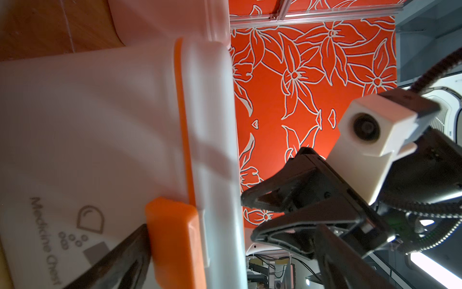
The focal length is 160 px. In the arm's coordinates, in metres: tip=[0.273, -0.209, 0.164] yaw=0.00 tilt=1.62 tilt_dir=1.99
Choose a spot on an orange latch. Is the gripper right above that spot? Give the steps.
Orange latch: at (174, 245)
Going straight down, the gripper lands at: (97, 247)
Error right in the image: about -0.007 m, ignoring height (the point only appears right of the landing spot because of the viewpoint)
Error up in the image: about -0.018 m
Image right, in the arm's axes = (cos(yaw), sin(yaw)) = (cos(0.00), sin(0.00)) = (1.000, 0.000)
Image up, in the arm's axes = (-sin(yaw), cos(yaw)) = (0.000, 1.000)
Move = error right * image right + error up * image up = -0.007 * (1.000, 0.000) + (-0.018) * (0.000, 1.000) = (-0.007, -0.018) m
New position = tip + move = (0.273, -0.209) + (-0.007, -0.018) = (0.266, -0.227) m
Distance to move = sqrt((-0.007)^2 + (-0.018)^2) = 0.019 m
Lined up (within 0.02 m)? 0.019 < 0.02, so yes
